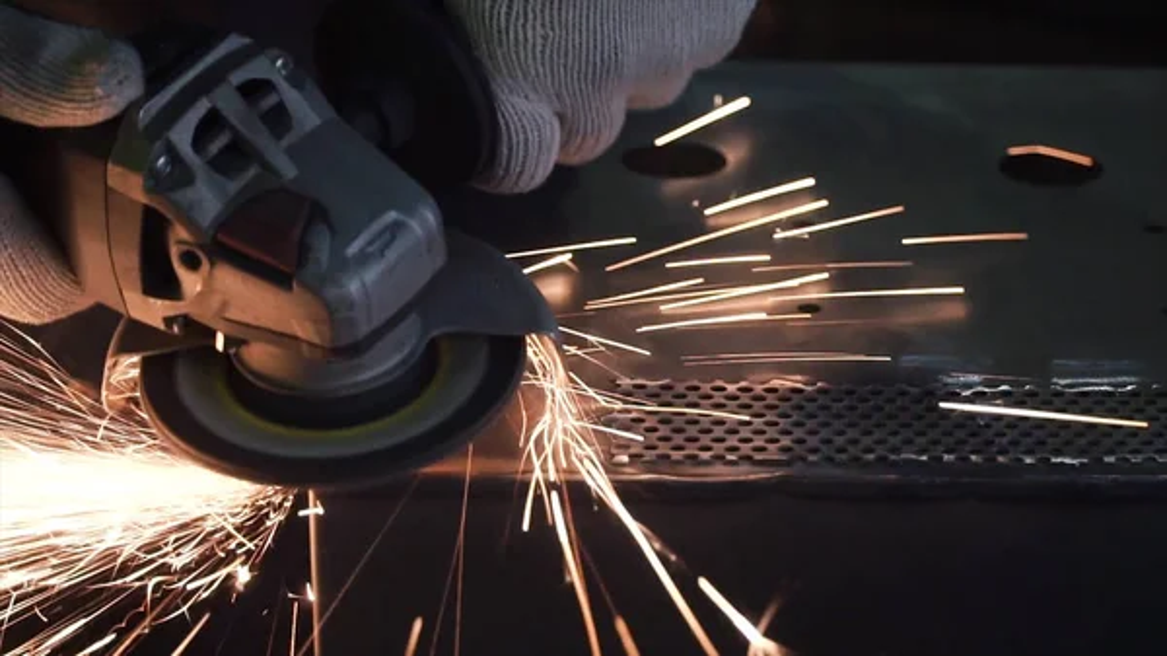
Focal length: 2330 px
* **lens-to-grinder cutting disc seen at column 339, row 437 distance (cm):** 74.7
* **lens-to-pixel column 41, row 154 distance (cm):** 72.0
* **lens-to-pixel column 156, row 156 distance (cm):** 69.1
